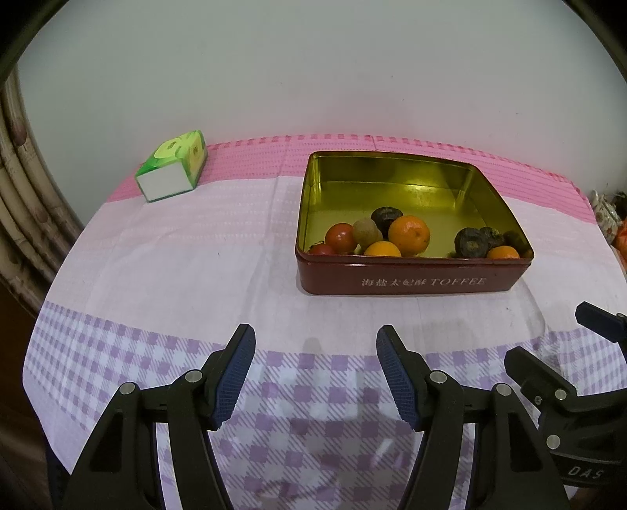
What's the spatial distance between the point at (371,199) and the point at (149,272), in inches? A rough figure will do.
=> As the crow flies, the point at (371,199) to the point at (149,272) is 11 in.
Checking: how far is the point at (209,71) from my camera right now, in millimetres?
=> The depth of the point at (209,71) is 316 mm.
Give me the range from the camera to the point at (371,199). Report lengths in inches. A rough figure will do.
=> The range from the camera to the point at (371,199) is 11 in.
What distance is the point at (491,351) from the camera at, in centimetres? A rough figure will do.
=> The point at (491,351) lies at roughly 16 cm from the camera.
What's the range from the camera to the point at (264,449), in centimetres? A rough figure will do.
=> The camera is separated from the point at (264,449) by 13 cm.
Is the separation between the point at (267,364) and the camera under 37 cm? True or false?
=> true
